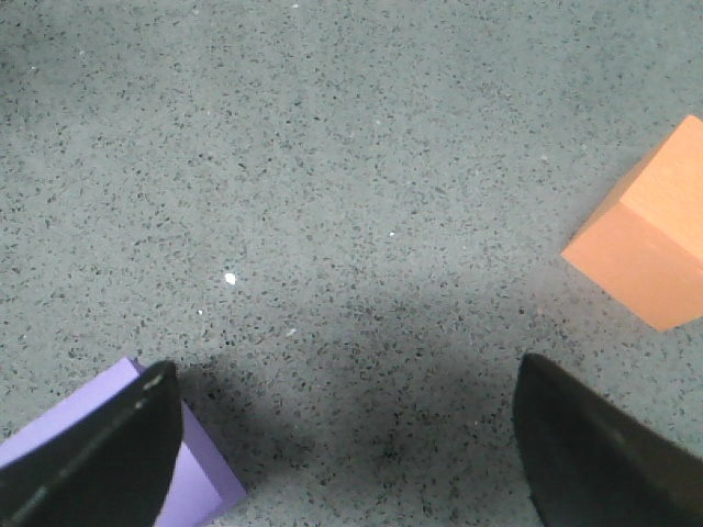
**Along the viewing direction, how far away is the surface at 118,478?**
The surface at 118,478 lies at roughly 8.6 cm from the camera.

**Along the viewing direction, how far away is the surface at 498,224?**
The surface at 498,224 lies at roughly 28.1 cm from the camera.

**Along the viewing direction, how far away is the surface at 160,114?**
The surface at 160,114 lies at roughly 29.5 cm from the camera.

